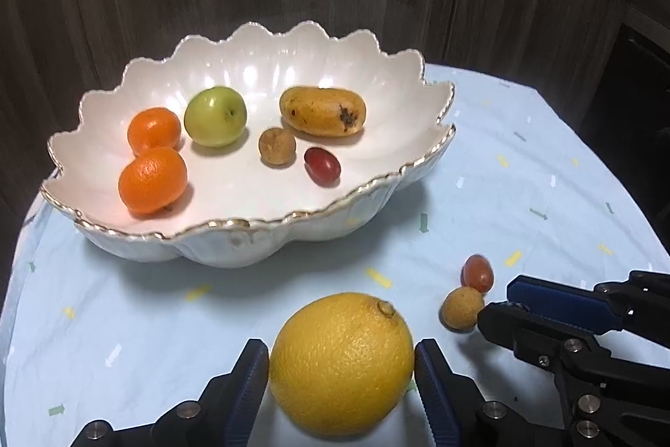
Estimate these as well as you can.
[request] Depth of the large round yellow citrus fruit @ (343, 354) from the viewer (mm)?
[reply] Its depth is about 102 mm.
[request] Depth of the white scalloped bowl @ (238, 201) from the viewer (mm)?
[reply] Its depth is about 205 mm.
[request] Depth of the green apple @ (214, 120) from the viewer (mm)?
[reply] Its depth is about 209 mm.
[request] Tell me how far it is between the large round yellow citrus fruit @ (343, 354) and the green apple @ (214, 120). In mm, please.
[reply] ~191 mm
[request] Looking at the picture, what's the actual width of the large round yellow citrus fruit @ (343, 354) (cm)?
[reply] I'd say 5.1 cm.
